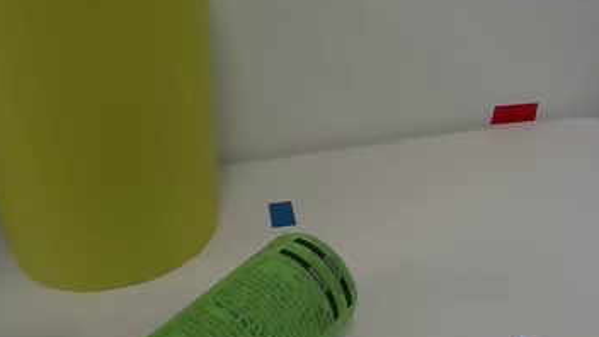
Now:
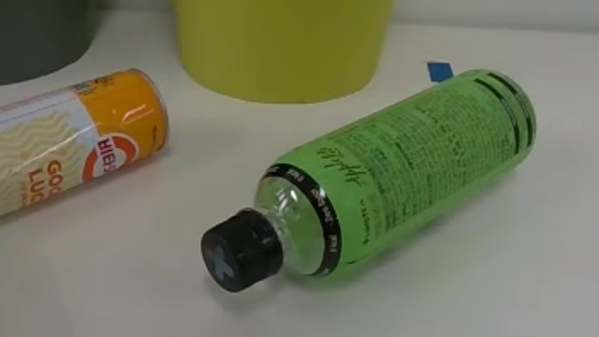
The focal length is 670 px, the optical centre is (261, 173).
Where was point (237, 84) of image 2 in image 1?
[68, 277]
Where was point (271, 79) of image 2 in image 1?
[100, 267]
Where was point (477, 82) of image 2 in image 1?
[283, 254]
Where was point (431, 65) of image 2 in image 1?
[272, 207]
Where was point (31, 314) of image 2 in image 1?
out of view
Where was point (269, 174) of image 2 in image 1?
out of view
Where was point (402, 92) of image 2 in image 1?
[242, 247]
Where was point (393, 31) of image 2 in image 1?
[238, 172]
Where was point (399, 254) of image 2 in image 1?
out of view
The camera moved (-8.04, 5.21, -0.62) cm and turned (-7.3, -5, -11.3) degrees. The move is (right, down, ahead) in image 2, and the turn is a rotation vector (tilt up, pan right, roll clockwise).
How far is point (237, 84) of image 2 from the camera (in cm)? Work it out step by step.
Match in image 1: (68, 277)
Lens distortion: small
Corrected for the turn = (68, 277) rotated by (7.3, 5, 11.3) degrees = (123, 157)
Shift in x = 123 - 237 = -114 px
Pixels from centre = 123 - 261 = -138 px
Depth = (focal length · move right - pixels from centre · move ahead) / shift = (670 · (-8.04) - (-138) · (-0.62)) / (-114) = (-5386.8 - 85.56) / (-114) = -5472.36 / (-114) = 48.0 cm
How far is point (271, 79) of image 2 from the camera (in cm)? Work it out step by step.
Match in image 1: (100, 267)
Lens distortion: small
Corrected for the turn = (100, 267) rotated by (7.3, 5, 11.3) degrees = (155, 154)
Shift in x = 155 - 271 = -116 px
Pixels from centre = 155 - 261 = -106 px
Depth = (focal length · move right - pixels from centre · move ahead) / shift = (670 · (-8.04) - (-106) · (-0.62)) / (-116) = (-5386.8 - 65.72) / (-116) = -5452.52 / (-116) = 47.0 cm
